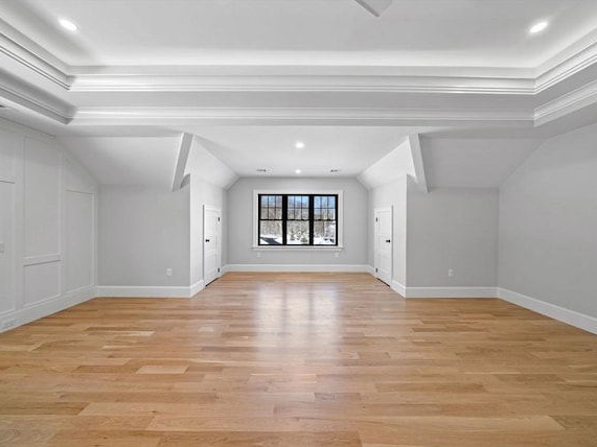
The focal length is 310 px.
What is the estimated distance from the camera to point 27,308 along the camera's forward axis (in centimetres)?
388

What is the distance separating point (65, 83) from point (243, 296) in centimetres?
376

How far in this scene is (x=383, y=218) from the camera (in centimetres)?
658

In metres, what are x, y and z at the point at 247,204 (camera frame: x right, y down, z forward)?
(-1.32, -0.50, 7.86)

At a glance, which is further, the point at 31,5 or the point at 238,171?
the point at 238,171

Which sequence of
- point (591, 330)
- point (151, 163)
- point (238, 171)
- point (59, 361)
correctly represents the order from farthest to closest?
point (238, 171)
point (151, 163)
point (591, 330)
point (59, 361)

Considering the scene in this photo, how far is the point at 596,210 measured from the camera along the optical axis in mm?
3620

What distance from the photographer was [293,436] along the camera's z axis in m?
1.86

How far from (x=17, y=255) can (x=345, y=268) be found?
6255 mm

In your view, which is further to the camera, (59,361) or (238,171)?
(238,171)

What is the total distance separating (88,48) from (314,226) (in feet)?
19.6

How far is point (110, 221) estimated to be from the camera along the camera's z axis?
5298 millimetres

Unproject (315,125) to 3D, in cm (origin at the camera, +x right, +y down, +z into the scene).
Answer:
(21, -122, 380)

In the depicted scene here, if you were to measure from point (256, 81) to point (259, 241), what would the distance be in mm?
5277

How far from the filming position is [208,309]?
4533 mm

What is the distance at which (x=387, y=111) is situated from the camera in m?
3.59

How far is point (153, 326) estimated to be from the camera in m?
3.79

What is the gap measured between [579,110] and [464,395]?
10.4ft

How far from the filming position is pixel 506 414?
2087mm

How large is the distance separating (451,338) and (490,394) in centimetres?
112

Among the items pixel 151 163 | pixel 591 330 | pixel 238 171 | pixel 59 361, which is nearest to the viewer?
pixel 59 361

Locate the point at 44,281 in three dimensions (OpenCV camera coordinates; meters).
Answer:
(-3.45, 0.79, 4.15)

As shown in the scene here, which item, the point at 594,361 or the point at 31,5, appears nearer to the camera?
the point at 31,5
